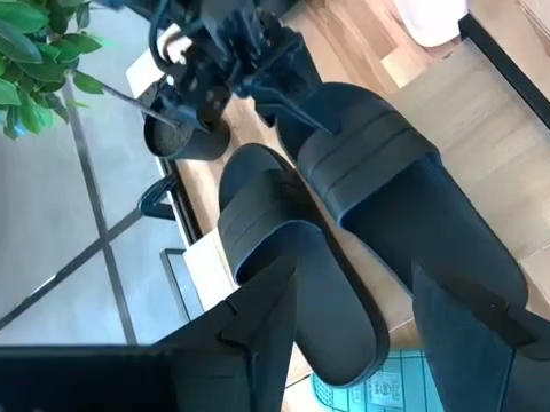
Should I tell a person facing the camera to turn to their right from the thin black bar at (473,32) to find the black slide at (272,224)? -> yes
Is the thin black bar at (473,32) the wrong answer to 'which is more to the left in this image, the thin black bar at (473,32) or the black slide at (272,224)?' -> yes
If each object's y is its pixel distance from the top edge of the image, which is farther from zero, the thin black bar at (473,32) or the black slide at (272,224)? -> the black slide
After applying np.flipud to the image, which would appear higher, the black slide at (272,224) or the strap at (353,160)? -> the black slide
